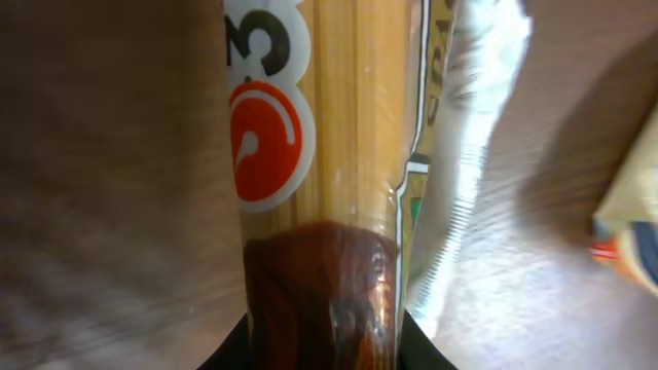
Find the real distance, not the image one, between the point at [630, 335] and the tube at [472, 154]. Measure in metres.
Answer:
Roughly 0.228 metres
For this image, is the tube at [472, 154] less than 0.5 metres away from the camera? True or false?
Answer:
True
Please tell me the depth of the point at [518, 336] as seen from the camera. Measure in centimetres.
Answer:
Roughly 25.8 centimetres
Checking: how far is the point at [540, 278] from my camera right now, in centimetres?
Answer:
Roughly 25.4 centimetres
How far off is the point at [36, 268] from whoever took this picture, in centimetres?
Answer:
Roughly 17.9 centimetres
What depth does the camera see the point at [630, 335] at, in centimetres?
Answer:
Roughly 28.4 centimetres
